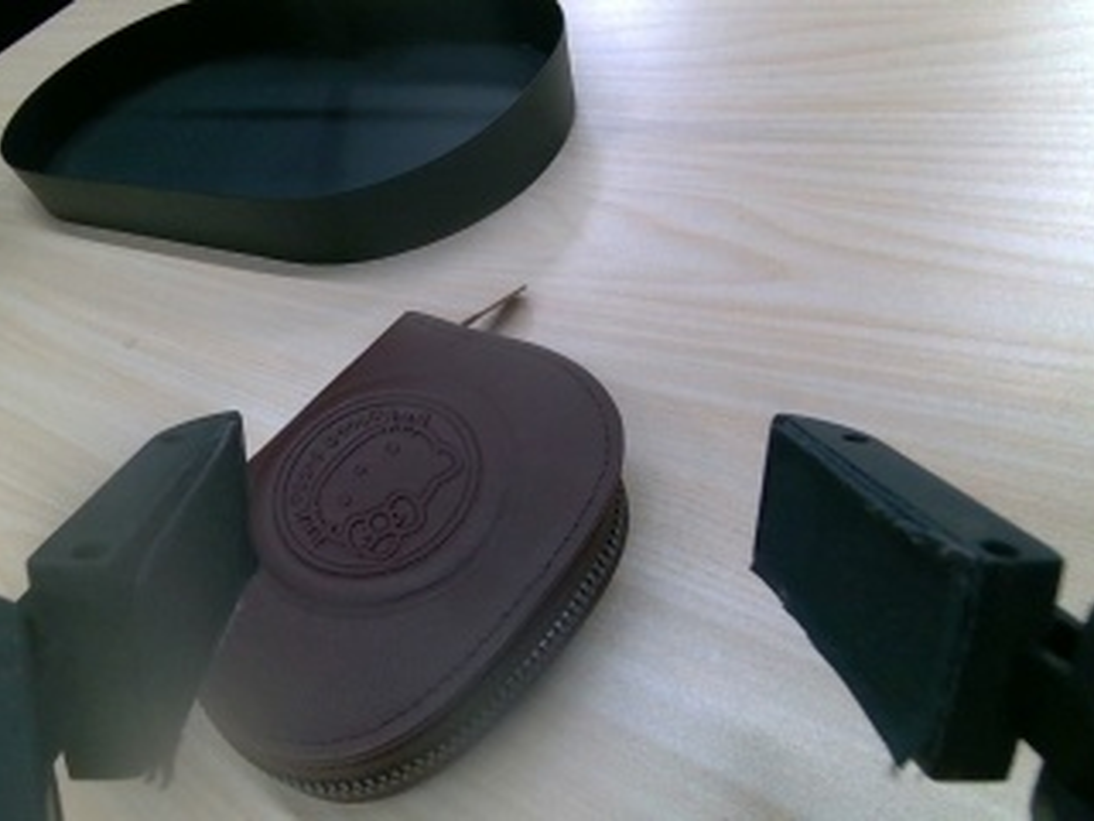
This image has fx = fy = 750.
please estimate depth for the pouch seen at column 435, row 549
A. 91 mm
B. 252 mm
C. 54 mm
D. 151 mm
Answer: D
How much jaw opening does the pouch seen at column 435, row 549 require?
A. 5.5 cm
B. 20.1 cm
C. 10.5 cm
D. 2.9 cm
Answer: C
